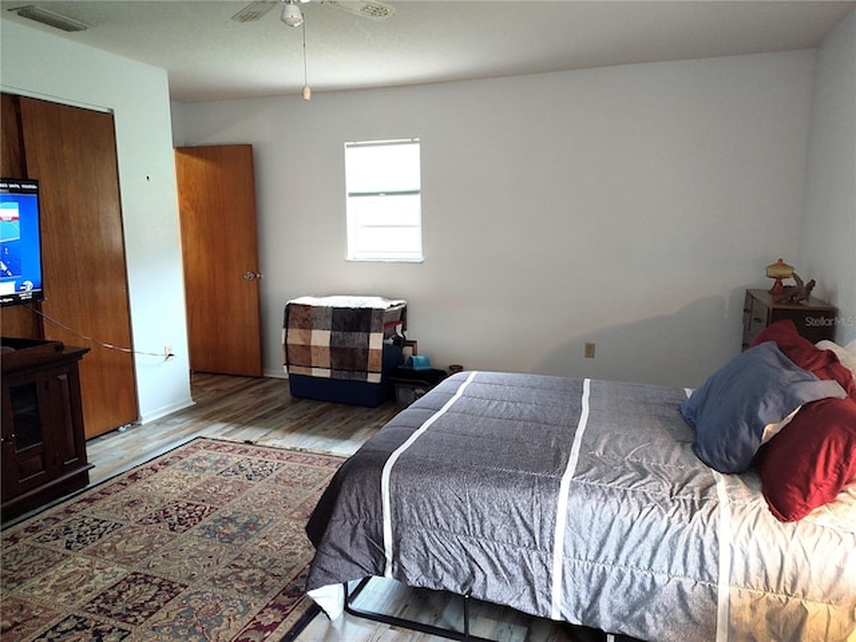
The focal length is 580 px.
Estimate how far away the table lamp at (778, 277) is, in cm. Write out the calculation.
Edges: (779, 258), (779, 294)
Physical size ~ 20.7 cm
Apparent size = 294 - 258 = 36 px
Distance = focal length * physical size / apparent size = 580 * 20.7 / 36 = 333.5 cm
